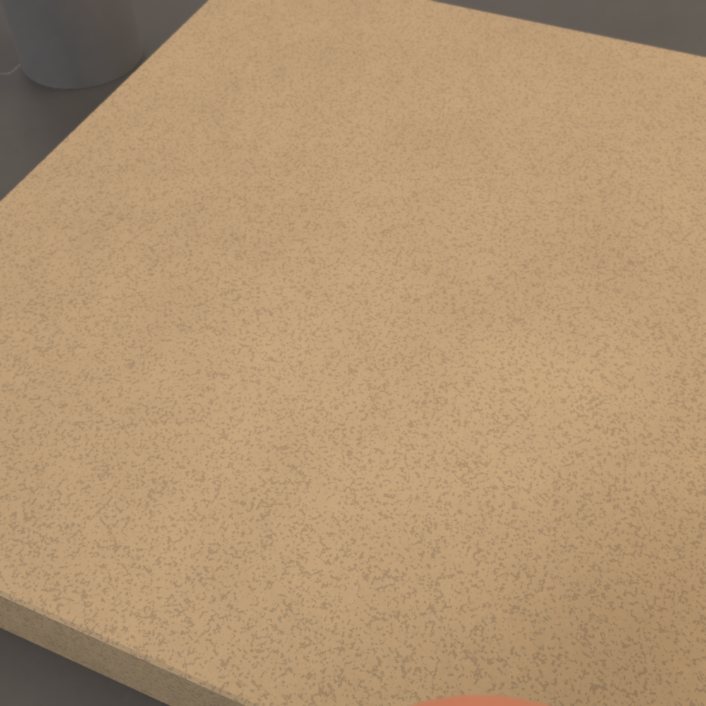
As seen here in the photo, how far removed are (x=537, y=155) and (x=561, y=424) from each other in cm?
9.7

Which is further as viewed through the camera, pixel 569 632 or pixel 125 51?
pixel 125 51

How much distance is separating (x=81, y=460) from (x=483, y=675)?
9.5 cm

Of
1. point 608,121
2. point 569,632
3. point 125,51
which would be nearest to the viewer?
point 569,632

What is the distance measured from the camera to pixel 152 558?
0.565ft

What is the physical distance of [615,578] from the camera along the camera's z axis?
16.9 centimetres

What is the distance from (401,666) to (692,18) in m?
0.307

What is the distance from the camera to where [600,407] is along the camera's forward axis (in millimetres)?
196

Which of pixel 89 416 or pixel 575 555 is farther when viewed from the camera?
pixel 89 416

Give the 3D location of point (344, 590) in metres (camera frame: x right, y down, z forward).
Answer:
(-0.002, 0.046, 0.168)

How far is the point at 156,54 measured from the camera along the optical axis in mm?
290

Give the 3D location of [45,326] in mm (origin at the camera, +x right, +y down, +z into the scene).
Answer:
(-76, -7, 212)

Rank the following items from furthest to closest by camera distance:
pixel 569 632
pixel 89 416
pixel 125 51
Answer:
pixel 125 51
pixel 89 416
pixel 569 632

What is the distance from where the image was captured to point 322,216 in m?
0.237

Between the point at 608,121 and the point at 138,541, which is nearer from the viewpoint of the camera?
the point at 138,541

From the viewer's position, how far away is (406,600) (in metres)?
0.166

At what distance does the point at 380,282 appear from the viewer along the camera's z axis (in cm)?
22.1

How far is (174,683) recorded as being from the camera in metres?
0.163

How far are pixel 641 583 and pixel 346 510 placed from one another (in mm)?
60

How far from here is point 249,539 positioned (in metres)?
0.175

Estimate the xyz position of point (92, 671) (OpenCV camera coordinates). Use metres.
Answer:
(-0.056, 0.068, 0.185)

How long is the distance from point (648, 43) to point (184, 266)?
224 mm

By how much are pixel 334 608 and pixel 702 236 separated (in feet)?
0.470
